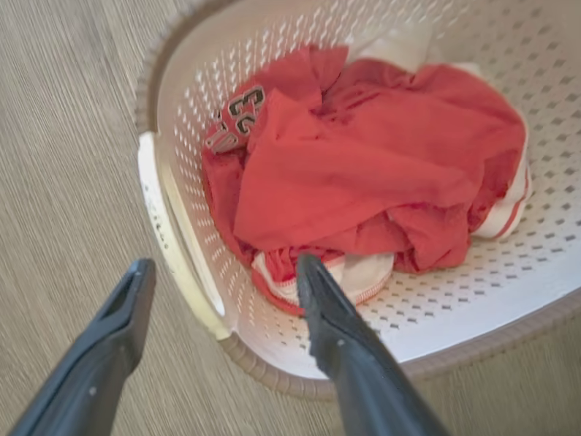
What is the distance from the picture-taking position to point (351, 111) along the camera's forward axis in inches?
11.12

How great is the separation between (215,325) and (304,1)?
208 millimetres

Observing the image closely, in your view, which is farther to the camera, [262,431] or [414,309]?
[262,431]

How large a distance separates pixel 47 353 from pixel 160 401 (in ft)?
0.399

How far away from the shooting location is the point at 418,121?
0.284 meters

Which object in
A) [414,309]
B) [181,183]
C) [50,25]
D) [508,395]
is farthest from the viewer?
[508,395]

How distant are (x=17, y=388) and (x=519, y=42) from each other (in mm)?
528

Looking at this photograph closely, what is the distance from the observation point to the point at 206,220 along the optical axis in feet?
0.853

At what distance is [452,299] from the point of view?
270 millimetres

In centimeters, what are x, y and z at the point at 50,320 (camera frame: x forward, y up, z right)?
(31.8, -10.1, -23.5)

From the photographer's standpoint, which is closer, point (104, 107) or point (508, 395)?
point (104, 107)

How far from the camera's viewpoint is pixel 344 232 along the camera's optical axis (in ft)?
0.935

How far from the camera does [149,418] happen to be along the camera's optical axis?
33.5 centimetres

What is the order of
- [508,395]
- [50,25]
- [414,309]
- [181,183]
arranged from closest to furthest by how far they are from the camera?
[181,183] < [414,309] < [50,25] < [508,395]

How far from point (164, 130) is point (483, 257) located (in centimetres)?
25.7

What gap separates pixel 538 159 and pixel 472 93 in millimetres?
74

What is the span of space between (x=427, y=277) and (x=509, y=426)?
0.231 m

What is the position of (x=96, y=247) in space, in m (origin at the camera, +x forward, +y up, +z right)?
(0.323, -0.029, -0.188)

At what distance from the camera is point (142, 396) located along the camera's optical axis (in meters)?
0.333

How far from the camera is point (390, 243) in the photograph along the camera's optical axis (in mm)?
297

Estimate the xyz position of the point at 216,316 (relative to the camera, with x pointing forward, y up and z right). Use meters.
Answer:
(0.196, -0.055, -0.041)

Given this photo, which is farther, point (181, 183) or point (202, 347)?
point (202, 347)

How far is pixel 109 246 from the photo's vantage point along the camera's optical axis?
32.5 cm
